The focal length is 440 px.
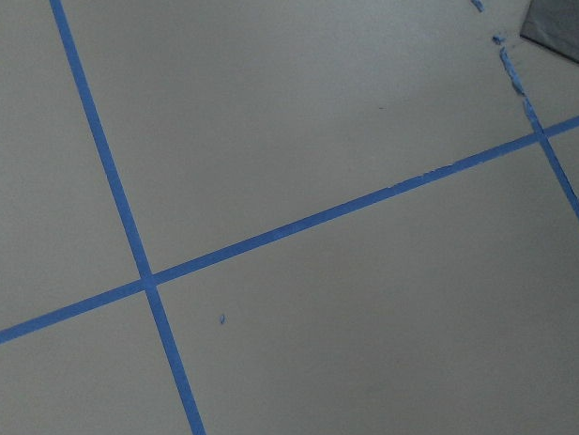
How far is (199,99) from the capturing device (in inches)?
16.28

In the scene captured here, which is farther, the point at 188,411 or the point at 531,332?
the point at 531,332

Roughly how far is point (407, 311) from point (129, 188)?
0.274 meters

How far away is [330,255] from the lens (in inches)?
15.64

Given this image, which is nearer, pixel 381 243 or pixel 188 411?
pixel 188 411

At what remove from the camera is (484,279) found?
405 mm

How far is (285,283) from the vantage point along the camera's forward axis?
0.389 meters

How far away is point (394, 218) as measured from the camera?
40.8 cm

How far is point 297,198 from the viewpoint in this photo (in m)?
0.404

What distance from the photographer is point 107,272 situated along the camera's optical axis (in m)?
0.378

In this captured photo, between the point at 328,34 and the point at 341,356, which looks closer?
the point at 341,356

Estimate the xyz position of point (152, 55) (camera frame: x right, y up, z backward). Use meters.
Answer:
(-0.131, 0.154, -0.417)

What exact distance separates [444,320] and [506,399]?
87mm

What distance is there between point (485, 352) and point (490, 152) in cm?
19.0

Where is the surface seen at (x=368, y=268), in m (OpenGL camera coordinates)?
(0.072, -0.046, -0.398)

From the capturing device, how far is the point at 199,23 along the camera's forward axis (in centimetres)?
42.8

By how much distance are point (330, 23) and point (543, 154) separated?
0.249 meters

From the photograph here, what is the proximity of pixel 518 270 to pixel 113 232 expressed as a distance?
0.373 metres

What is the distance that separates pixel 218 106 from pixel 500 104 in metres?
0.281

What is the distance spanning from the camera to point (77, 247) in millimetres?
380

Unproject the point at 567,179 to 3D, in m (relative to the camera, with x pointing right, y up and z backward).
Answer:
(0.275, 0.037, -0.431)
